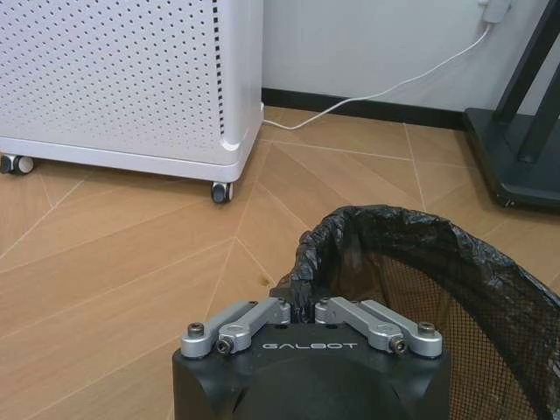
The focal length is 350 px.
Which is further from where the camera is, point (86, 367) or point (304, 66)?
point (304, 66)

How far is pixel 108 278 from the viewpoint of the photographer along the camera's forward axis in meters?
0.598

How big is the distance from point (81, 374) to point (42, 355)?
7.1 cm

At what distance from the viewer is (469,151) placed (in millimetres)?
1017

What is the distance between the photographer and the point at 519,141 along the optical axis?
2.924 ft

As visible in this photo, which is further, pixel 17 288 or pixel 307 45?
pixel 307 45

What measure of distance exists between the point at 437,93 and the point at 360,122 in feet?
0.796

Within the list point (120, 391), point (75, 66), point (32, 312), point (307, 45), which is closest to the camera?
point (120, 391)

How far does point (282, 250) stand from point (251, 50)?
408 millimetres

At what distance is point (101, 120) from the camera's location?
67.4cm

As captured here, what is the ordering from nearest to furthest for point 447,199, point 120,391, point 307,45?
point 120,391
point 447,199
point 307,45

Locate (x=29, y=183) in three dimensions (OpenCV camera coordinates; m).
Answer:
(-0.580, -0.074, 0.782)

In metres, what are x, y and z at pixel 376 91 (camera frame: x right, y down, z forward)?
(0.299, -0.393, 1.087)

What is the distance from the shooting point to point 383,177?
0.889m

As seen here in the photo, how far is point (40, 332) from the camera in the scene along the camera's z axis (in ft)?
1.692

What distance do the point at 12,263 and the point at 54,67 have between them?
36.1 centimetres

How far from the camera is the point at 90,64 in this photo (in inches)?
23.72

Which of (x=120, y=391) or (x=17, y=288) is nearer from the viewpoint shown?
(x=120, y=391)

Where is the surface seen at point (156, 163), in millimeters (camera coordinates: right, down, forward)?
(-265, -110, 722)

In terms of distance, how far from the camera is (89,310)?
0.549 meters

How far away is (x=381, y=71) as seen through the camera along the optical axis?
1.045m

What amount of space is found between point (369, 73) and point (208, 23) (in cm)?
66.1

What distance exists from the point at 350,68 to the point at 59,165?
0.855m
